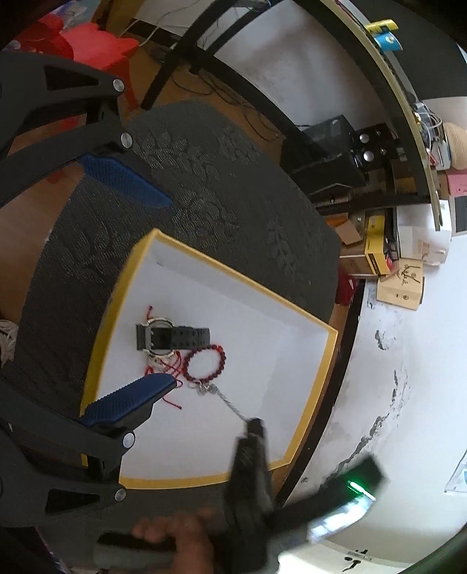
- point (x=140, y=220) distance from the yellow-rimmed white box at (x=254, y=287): 157 mm
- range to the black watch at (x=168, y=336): 203 mm
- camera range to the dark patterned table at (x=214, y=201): 303 mm
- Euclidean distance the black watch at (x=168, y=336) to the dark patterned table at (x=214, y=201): 203 mm
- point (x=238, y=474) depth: 100 mm
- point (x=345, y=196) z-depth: 917 mm
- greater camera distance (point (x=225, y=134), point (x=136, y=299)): point (x=225, y=134)
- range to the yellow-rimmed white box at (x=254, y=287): 222 mm
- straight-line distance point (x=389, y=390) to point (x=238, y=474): 1541 mm
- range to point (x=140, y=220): 240 mm
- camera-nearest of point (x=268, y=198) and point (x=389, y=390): point (x=268, y=198)
